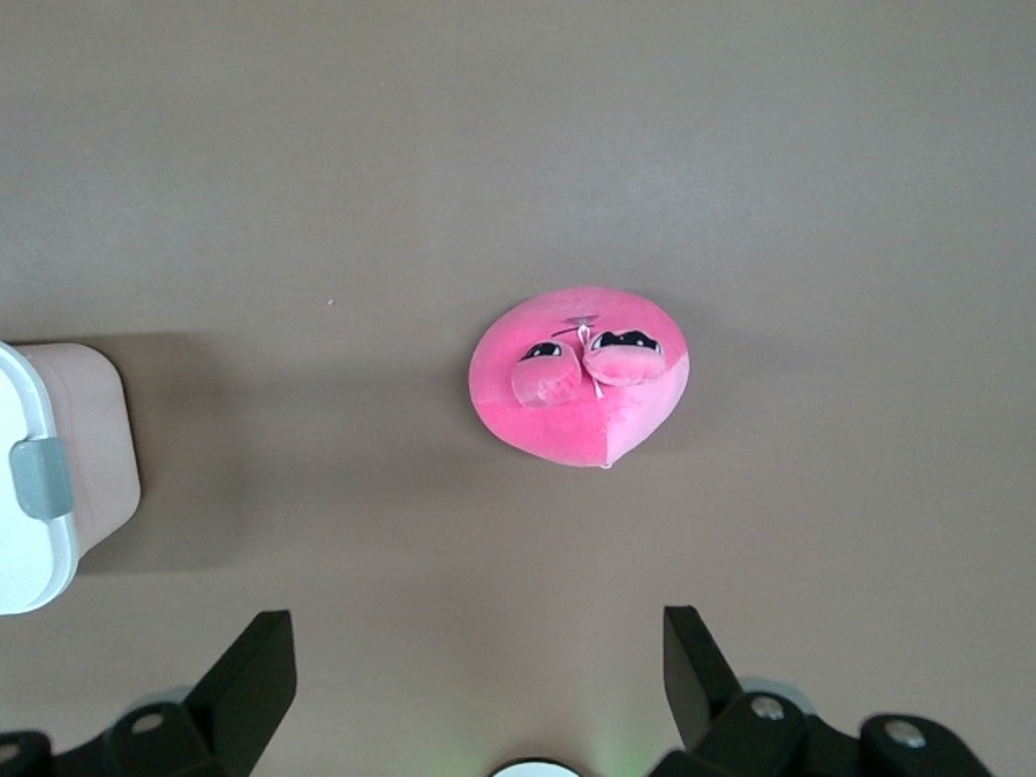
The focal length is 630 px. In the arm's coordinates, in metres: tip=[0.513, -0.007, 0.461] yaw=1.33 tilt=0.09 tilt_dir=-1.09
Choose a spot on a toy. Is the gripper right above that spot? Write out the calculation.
Toy: at (577, 373)
Going straight down, the gripper lands at: (528, 405)
Gap right in the picture ≈ 0.034 m
Gap up in the picture ≈ 0.024 m
Picture right, in the arm's axes = (cos(yaw), sin(yaw)) = (cos(1.33), sin(1.33)) = (0.238, 0.971)
Picture up, in the arm's axes = (-sin(yaw), cos(yaw)) = (-0.971, 0.238)
Move = gap right · picture right + gap up · picture up = 0.034 · (0.238, 0.971) + 0.024 · (-0.971, 0.238) = (-0.015, 0.039) m
Goal = tip + move = (0.513, -0.007) + (-0.015, 0.039) = (0.498, 0.032) m
Distance to move = √((-0.015)² + 0.039²) = 0.042 m
Lined up (within 0.02 m)? 0.042 ≥ 0.02, so no
